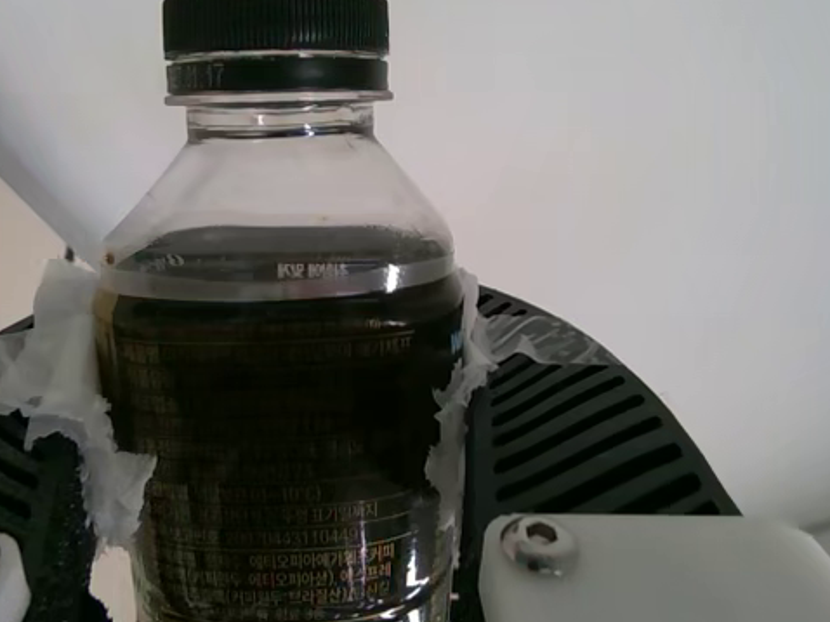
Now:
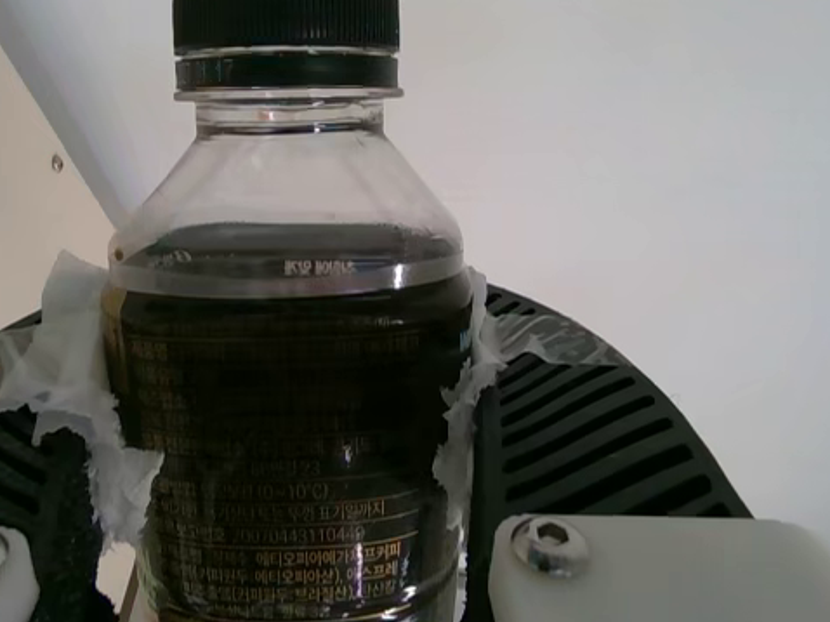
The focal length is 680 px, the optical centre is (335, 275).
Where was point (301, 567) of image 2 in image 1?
moved
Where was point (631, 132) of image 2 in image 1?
[543, 22]
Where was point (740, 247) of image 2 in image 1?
[687, 129]
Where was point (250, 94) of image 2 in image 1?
moved
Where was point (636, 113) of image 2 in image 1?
[543, 0]
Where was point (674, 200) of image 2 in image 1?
[606, 89]
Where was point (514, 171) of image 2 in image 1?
[432, 86]
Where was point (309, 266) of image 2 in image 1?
moved
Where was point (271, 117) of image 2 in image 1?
moved
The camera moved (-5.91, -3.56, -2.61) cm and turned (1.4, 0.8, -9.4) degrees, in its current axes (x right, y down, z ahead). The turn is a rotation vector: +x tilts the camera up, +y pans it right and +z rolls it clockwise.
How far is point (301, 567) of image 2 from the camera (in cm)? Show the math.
Same point in image 1: it moved, so can't triangulate
Estimated depth ≈ 9.7 cm
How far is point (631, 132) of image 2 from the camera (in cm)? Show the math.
Same point in image 1: (543, 22)
Lens distortion: small
Corrected for the turn = (543, 22) rotated by (-1.4, -0.8, 9.4) degrees = (568, 78)
Disparity in x = 568 − 631 = -63 px
Pixels from centre = 568 − 335 = 233 px
Depth = (focal length × move right − pixels from centre × move ahead) ÷ disparity = (680 × (-5.91) − 233 × (-2.61)) ÷ (-63) = (-4018.8 − (-608.13)) ÷ (-63) = -3410.67 ÷ (-63) = 54.1 cm
